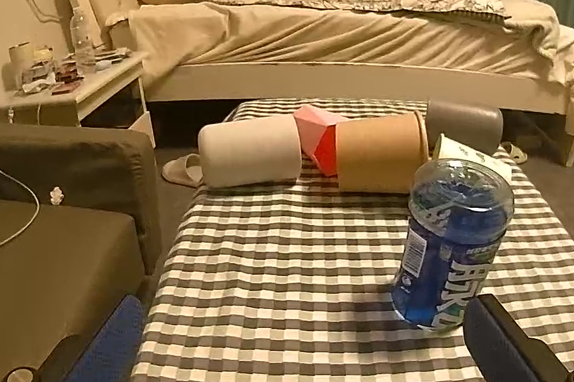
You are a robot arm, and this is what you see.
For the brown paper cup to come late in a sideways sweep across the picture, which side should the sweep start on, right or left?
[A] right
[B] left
B
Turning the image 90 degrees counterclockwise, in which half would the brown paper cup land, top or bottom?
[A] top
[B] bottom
A
